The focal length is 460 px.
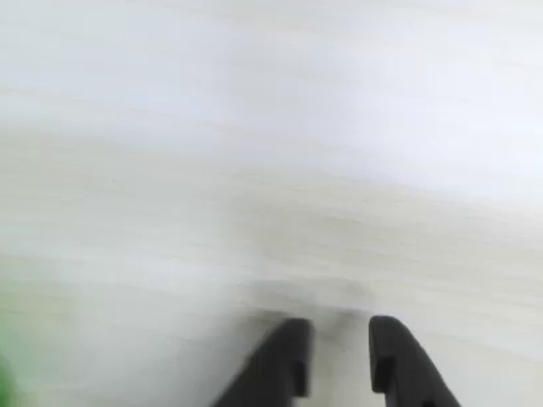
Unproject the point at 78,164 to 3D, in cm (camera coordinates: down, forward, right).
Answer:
(-1.0, 12.0, -4.9)

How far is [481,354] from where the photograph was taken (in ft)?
0.407

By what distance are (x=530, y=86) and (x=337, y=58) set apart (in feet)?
0.167

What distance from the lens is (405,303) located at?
124 millimetres

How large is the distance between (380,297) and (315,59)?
0.065m

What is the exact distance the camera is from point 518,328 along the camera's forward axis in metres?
0.122

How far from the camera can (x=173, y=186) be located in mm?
120

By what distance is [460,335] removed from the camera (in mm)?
124

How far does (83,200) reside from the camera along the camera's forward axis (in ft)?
0.395

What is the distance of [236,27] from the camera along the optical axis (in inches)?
4.69

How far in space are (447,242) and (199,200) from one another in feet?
0.216

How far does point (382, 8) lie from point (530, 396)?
0.362 ft

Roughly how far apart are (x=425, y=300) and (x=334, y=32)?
7.4 cm

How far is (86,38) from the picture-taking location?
119 mm

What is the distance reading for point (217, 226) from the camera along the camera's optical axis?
0.397 feet

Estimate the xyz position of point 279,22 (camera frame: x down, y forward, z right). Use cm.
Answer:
(-4.7, 11.9, 0.2)

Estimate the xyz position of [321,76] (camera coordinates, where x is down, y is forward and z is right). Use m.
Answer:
(-0.033, 0.119, 0.013)

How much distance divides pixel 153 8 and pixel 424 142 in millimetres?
78
